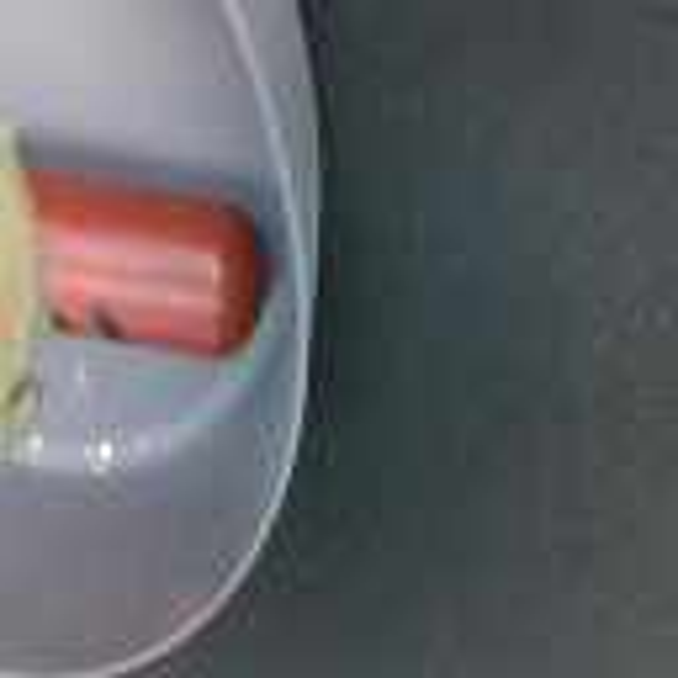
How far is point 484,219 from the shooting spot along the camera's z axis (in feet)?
0.391

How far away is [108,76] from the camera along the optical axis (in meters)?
0.116

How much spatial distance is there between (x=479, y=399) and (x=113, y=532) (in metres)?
0.081

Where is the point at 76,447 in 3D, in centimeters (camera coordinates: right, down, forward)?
(-6.0, 1.7, 14.8)

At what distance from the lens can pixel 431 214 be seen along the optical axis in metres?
0.118

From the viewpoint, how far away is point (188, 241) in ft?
0.370

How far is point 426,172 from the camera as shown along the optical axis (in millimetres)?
115

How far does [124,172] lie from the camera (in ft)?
0.399

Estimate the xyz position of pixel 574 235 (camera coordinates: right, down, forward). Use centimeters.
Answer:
(4.4, -1.5, 12.1)

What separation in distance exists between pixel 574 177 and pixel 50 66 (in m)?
0.096

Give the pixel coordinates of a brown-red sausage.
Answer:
[145,267]

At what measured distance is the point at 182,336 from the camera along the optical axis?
11.7 centimetres

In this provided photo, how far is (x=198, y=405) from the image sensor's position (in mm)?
137

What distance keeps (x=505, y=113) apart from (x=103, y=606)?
0.105 meters

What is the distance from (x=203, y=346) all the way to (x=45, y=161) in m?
0.042
